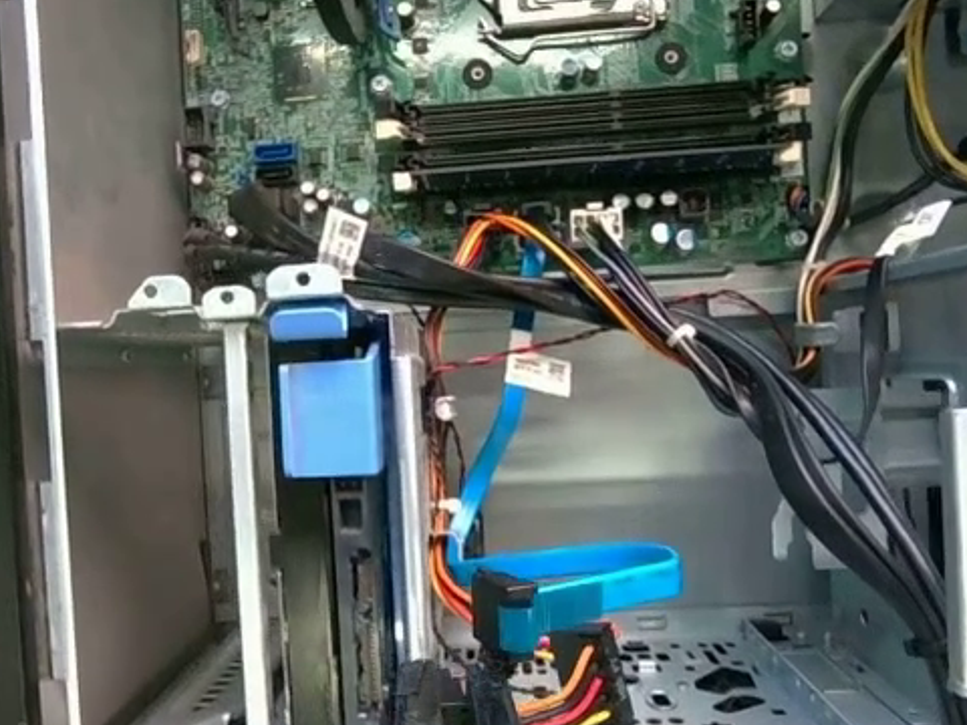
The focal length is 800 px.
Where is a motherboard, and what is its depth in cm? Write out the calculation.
Location: (416, 59)
Edge pixels: (186, 80), (802, 80)
Size in pixels = 802 − 186 = 616 px
Actual size ≈ 24.0 cm
Depth = focal length × actual size / size in pixels = 800 × 24.0 / 616 = 31.2 cm
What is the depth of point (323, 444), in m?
0.182
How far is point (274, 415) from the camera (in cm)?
18.7
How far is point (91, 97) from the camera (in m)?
0.252
